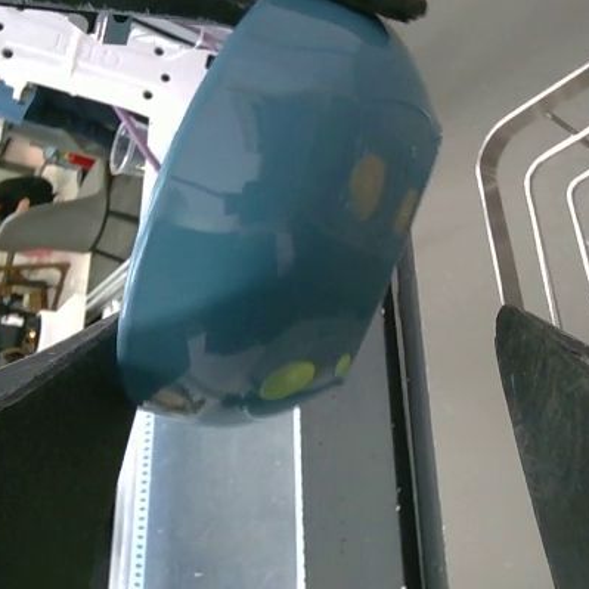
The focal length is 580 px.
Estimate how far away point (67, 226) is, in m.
2.593
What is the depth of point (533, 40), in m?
0.412
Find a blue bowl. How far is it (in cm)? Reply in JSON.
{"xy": [298, 164], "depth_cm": 10.5}
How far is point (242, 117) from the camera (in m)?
0.102
